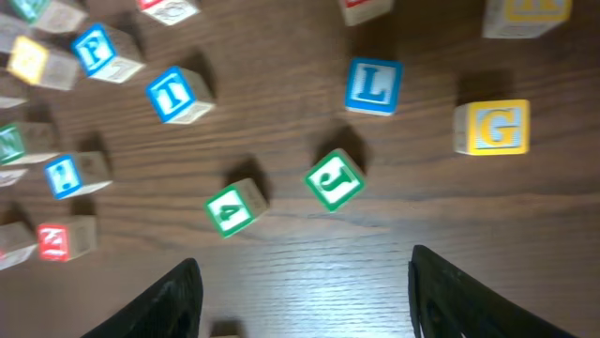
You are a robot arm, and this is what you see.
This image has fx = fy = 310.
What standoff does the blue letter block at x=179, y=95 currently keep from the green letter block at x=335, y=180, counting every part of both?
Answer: approximately 0.090 m
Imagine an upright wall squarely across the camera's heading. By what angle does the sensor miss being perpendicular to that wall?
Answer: approximately 14 degrees
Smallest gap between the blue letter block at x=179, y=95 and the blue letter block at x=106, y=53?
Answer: approximately 0.033 m
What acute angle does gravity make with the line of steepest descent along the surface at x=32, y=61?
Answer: approximately 89 degrees
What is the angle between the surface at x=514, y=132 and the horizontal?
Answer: approximately 2 degrees
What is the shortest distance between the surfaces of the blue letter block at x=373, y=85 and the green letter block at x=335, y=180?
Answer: approximately 0.024 m
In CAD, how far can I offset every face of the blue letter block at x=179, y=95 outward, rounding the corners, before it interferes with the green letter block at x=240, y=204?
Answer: approximately 0.058 m
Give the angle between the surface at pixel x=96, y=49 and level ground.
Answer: approximately 1 degree
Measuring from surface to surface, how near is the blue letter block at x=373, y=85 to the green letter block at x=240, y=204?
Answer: approximately 0.088 m
